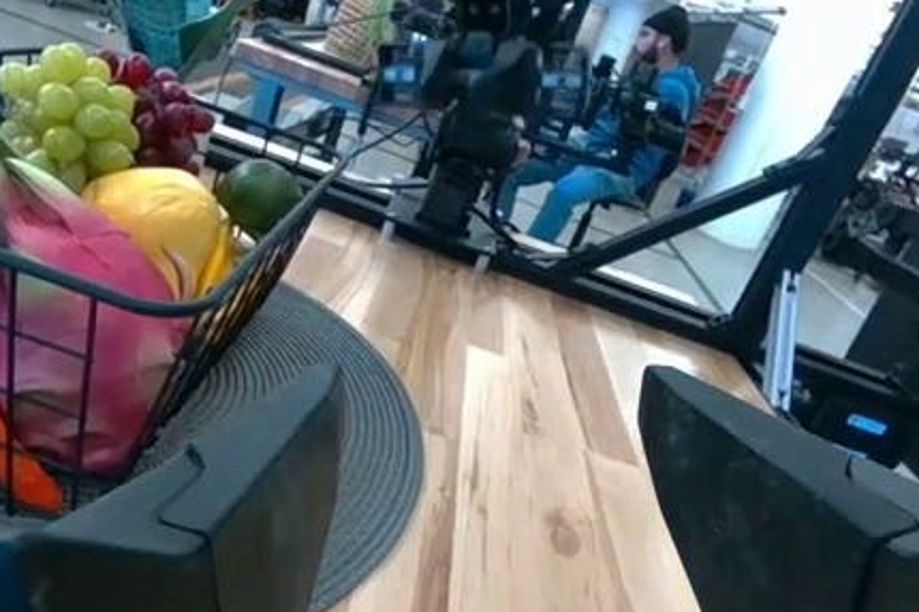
Prompt: The pink dragon fruit at 65,236 — how far ahead of the fingertips along the approach axis?
Response: Along where the gripper points, the separation between its tips and the pink dragon fruit at 65,236 is 17.4 cm.

